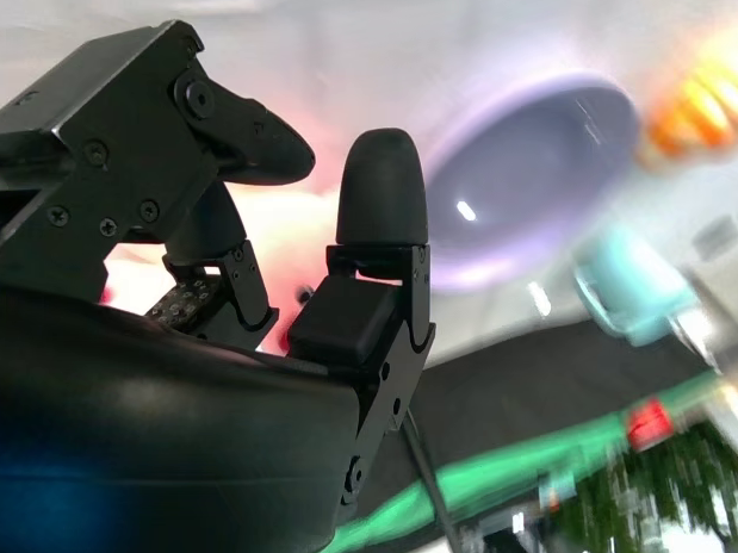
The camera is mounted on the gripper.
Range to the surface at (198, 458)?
6.2 centimetres.

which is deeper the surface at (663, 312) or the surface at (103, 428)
The surface at (663, 312).

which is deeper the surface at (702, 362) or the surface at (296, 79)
The surface at (702, 362).

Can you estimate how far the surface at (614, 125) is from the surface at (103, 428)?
36.5 centimetres.

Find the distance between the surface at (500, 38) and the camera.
26.2 centimetres.

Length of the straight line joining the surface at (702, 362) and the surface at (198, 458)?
122.3 centimetres.

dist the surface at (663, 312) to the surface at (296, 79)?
42.3 centimetres.

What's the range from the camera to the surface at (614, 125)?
33.0 centimetres.

